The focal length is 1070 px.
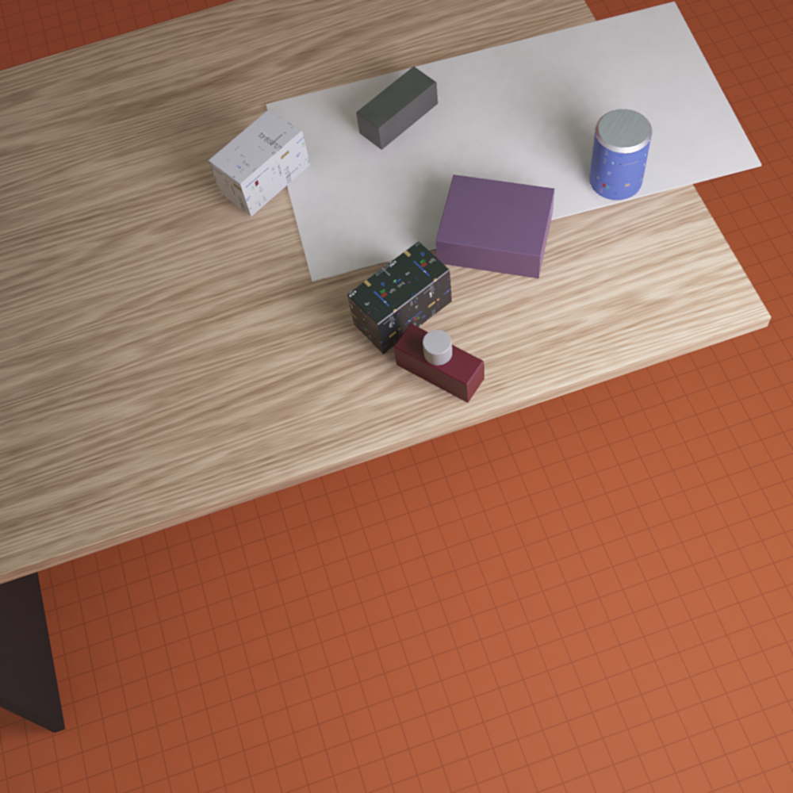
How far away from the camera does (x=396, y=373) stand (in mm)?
1400

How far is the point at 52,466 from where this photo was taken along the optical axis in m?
1.38

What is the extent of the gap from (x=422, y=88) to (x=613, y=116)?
29.3 cm

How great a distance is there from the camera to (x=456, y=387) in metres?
1.35

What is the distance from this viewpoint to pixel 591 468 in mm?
2051

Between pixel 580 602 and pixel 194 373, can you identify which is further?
pixel 580 602

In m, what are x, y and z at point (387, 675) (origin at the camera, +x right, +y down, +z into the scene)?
(-0.016, 0.495, 1.904)

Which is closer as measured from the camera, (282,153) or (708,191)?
(282,153)

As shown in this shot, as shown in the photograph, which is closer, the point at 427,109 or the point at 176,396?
the point at 176,396

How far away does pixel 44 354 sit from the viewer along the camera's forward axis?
145.7cm

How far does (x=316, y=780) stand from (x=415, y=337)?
2.899 feet

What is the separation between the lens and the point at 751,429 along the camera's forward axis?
206.1cm

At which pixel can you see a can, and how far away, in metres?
[619,154], 1.401 metres

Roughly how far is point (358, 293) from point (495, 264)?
20.0 cm

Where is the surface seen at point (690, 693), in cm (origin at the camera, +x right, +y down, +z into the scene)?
(50.6, 51.2, 184.7)

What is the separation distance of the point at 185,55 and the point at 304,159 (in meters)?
0.31

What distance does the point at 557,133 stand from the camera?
1555mm

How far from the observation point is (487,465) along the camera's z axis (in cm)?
207.1
